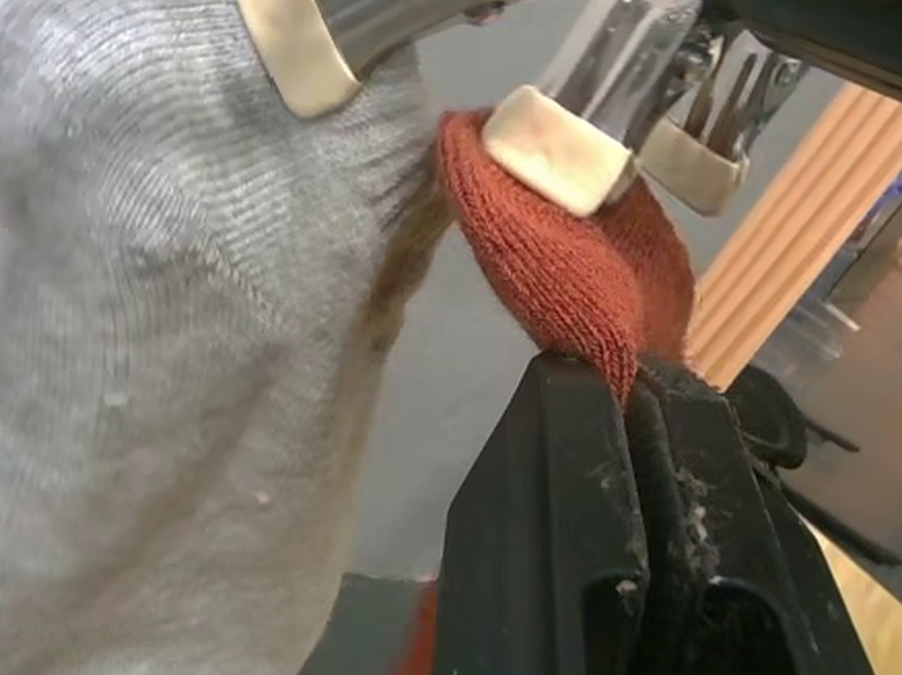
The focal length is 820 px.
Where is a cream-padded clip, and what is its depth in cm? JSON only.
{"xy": [554, 147], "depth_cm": 9.8}
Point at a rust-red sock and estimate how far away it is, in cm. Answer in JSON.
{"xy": [575, 258], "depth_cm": 9.4}
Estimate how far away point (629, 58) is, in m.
0.103
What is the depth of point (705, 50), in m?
0.104
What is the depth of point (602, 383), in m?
0.082
